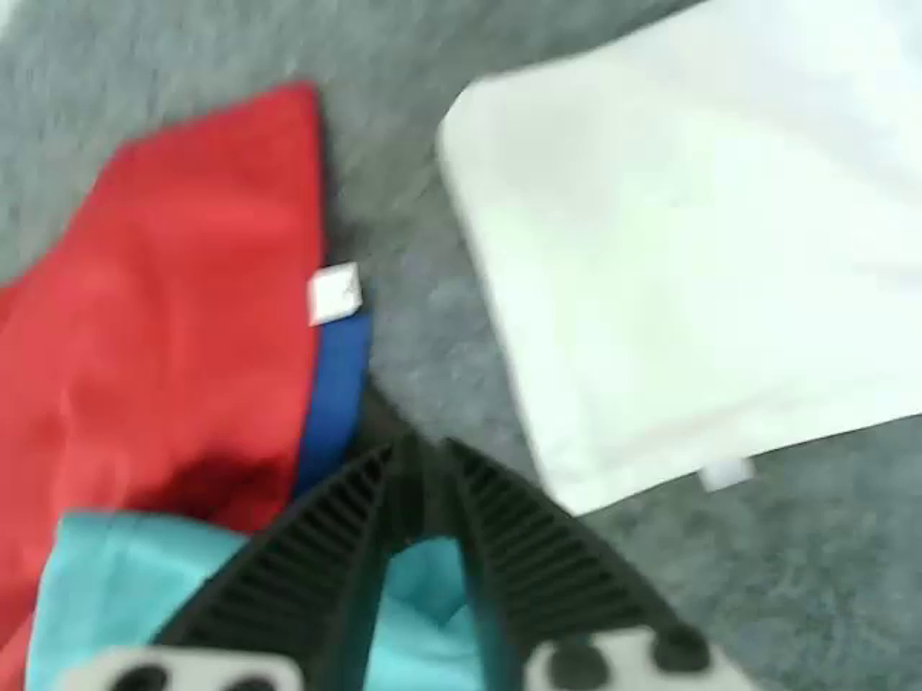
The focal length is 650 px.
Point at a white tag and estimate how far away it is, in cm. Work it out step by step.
Location: (334, 291)
Edge pixels: (329, 266), (337, 318)
Size in pixels = √((337 - 329)² + (318 - 266)²) = 53 px
Physical size ≈ 1.7 cm
Depth = focal length · physical size / size in pixels = 650 · 1.7 / 53 = 20.8 cm
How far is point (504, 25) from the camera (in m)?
0.202
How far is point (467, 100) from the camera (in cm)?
20.6
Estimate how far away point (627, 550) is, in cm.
22.3
